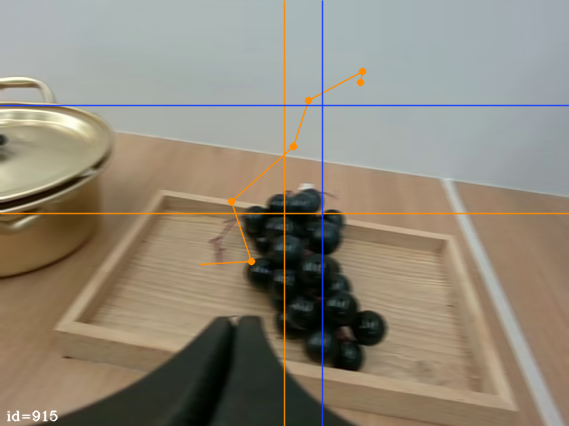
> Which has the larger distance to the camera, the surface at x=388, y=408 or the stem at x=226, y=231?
stem at x=226, y=231
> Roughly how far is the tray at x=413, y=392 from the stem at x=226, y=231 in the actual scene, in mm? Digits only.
189
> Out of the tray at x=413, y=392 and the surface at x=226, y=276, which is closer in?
tray at x=413, y=392
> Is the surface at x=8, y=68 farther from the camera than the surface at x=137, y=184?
Yes.
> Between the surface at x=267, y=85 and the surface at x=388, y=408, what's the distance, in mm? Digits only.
343
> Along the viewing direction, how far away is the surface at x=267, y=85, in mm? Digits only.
442
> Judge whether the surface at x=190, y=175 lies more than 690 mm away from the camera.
No.
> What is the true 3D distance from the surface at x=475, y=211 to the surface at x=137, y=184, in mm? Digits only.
353
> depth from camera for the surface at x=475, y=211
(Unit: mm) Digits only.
424
